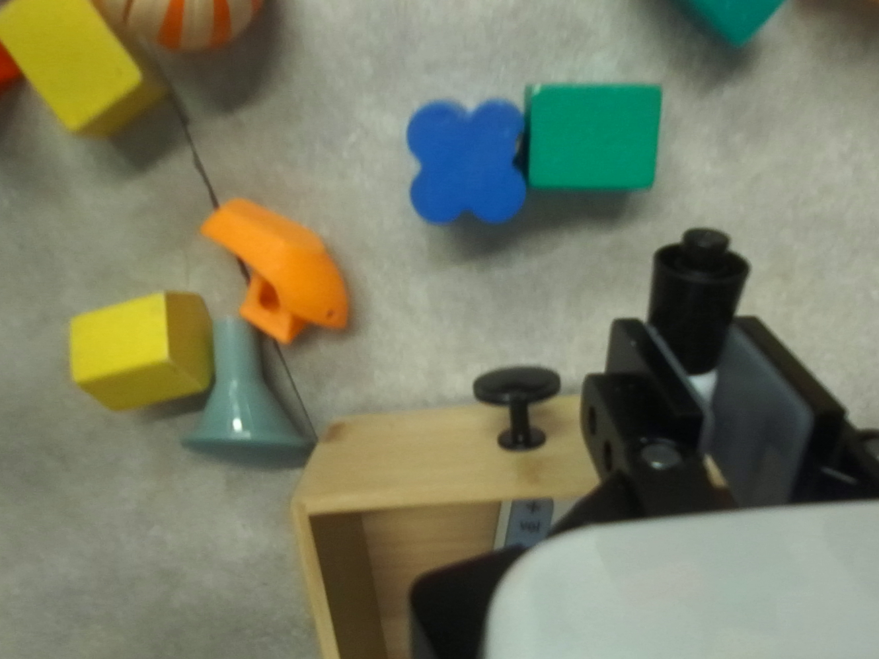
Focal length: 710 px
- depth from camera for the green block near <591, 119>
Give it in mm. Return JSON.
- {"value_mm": 224}
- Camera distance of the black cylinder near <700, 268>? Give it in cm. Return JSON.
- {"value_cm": 14.7}
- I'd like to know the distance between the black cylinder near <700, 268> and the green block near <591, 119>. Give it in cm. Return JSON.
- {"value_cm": 9.7}
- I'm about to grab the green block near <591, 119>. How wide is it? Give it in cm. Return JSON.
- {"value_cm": 4.1}
